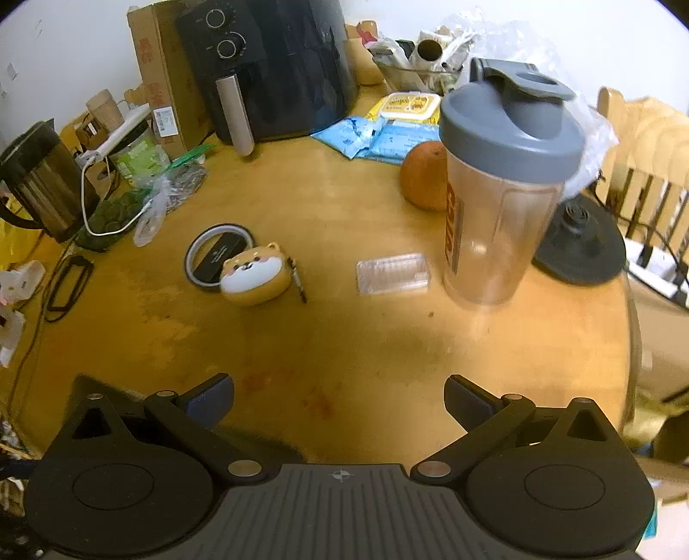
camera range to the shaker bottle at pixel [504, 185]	15.2 centimetres.
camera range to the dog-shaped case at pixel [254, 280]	28.3 centimetres.
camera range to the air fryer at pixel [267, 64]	37.2 centimetres.
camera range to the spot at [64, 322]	37.0 centimetres.
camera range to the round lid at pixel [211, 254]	34.9 centimetres.
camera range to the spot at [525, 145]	12.5 centimetres.
